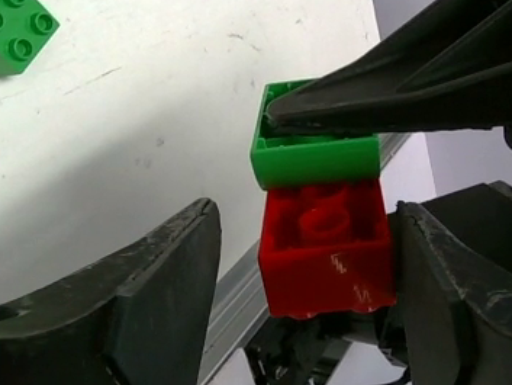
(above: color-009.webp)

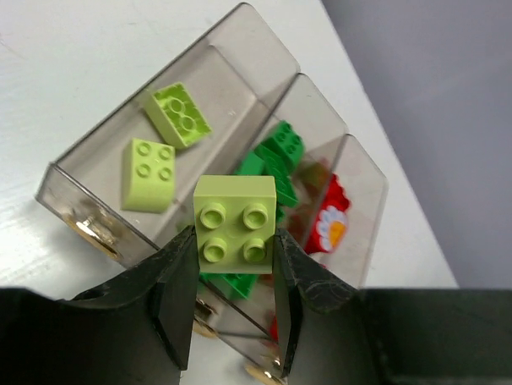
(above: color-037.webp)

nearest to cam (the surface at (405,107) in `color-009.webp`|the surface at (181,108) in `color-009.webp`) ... the surface at (405,107) in `color-009.webp`
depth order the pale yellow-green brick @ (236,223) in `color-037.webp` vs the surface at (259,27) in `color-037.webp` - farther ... the surface at (259,27) in `color-037.webp`
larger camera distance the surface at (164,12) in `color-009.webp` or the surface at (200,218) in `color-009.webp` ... the surface at (164,12) in `color-009.webp`
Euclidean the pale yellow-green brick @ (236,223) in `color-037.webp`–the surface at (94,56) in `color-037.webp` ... 20.3 centimetres
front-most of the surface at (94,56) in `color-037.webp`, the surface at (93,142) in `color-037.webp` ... the surface at (93,142) in `color-037.webp`
